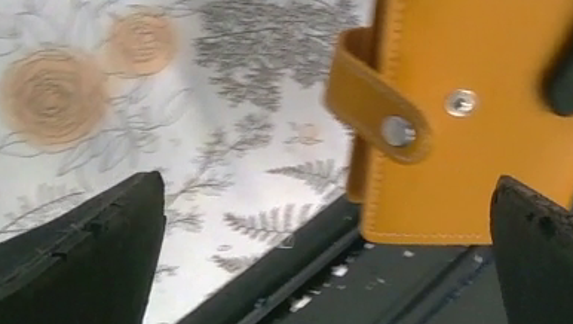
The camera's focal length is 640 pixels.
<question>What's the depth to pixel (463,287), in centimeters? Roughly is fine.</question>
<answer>37 cm</answer>
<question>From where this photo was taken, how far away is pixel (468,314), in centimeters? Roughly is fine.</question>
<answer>38 cm</answer>
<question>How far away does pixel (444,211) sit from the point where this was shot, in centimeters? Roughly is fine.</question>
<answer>21 cm</answer>
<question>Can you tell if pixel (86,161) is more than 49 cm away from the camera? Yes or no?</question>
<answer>no</answer>
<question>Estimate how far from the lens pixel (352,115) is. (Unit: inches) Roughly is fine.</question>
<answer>7 in</answer>
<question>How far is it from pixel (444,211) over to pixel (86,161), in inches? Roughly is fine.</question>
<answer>6 in</answer>
